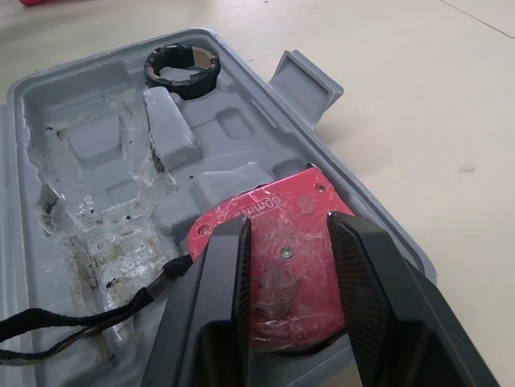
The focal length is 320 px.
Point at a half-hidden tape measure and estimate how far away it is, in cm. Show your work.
Location: (285, 238)
Opposite edges: (242, 194), (340, 329)
Apparent size = √((340 - 242)² + (329 - 194)²) = 167 px
True size ≈ 5.5 cm
Distance = focal length · true size / apparent size = 320 · 5.5 / 167 = 10.5 cm
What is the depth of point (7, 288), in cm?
10.2
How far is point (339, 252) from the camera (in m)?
0.090
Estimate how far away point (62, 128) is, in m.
0.173
